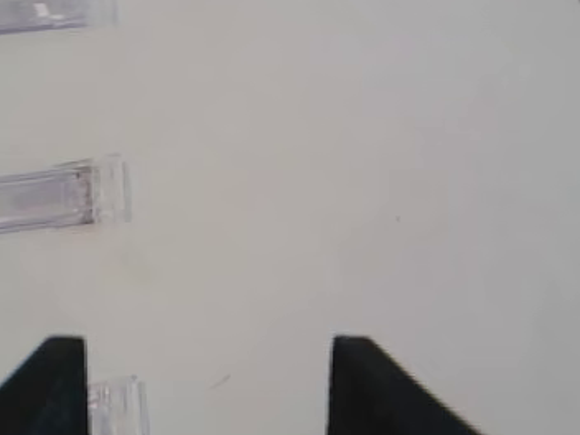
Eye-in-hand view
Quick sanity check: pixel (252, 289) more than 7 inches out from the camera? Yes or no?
Yes.
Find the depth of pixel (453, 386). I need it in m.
~0.322 meters.
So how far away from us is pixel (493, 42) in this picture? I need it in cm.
~45.5 centimeters.
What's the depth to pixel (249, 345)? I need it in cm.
~32.5 centimeters.
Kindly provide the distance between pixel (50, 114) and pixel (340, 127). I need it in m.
~0.147 meters.
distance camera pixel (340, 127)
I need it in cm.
~40.8 centimeters.
